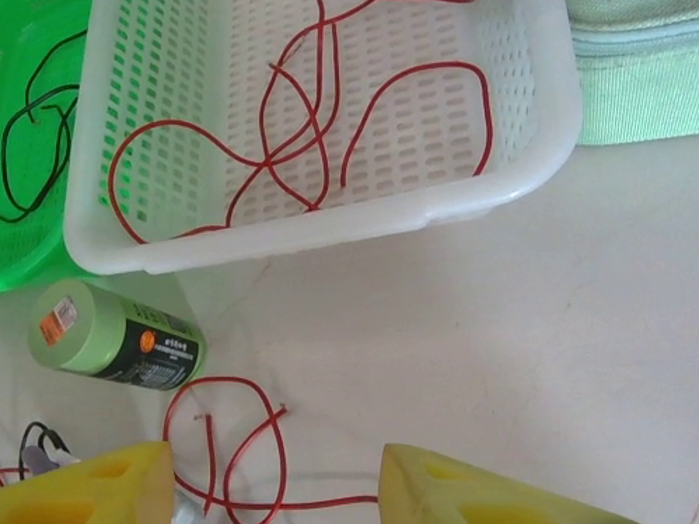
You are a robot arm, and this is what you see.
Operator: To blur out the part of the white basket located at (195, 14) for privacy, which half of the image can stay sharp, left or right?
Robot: right
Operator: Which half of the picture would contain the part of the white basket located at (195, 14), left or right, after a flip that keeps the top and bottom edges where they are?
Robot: right
